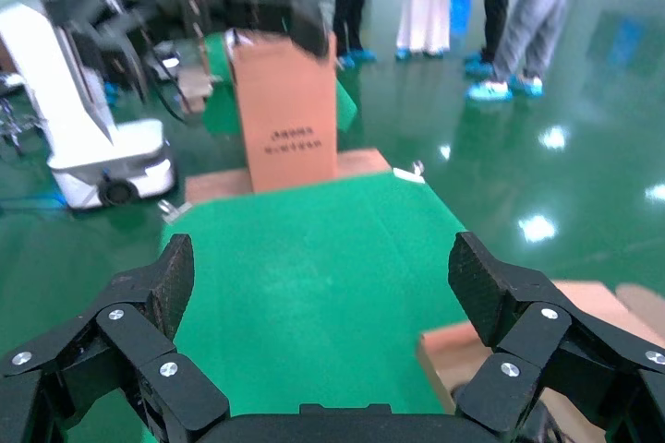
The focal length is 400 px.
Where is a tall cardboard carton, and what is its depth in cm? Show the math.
Location: (287, 111)
Opposite edges: (241, 116), (335, 100)
Span in pixels = sqrt((335 - 241)**2 + (116 - 100)**2) = 95 px
Real span ~ 37.9 cm
Depth = focal length * real span / span in pixels = 400 * 37.9 / 95 = 159.6 cm
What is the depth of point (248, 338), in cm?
61.6
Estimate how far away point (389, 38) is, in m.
3.986
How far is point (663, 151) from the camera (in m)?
2.050
